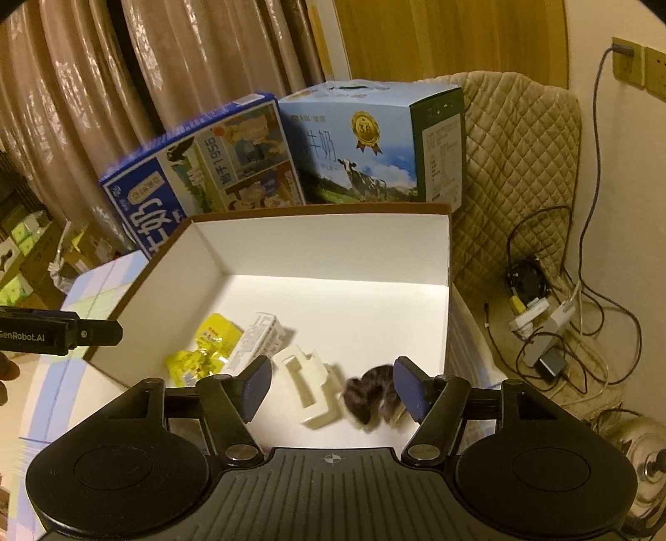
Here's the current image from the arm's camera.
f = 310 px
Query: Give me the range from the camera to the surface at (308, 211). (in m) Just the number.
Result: 0.339
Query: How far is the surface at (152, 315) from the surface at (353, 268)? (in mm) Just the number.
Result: 262
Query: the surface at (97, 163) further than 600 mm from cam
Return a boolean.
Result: True
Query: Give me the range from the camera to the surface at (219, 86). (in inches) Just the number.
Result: 42.1
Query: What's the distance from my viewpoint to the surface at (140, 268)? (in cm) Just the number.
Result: 56.2
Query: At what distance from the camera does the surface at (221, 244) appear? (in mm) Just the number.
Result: 422
